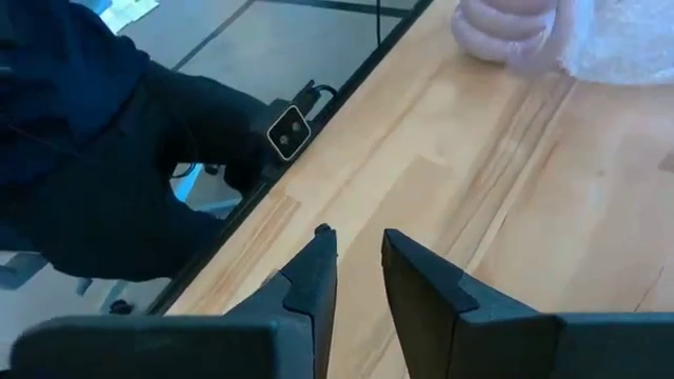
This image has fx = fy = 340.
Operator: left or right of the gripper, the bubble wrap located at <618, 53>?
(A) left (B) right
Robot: B
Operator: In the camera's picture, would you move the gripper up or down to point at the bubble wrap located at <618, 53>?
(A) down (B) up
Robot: B
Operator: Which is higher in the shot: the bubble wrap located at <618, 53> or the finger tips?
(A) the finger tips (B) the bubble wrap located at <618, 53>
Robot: B
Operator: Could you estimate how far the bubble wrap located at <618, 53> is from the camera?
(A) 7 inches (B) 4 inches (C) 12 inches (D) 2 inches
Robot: C
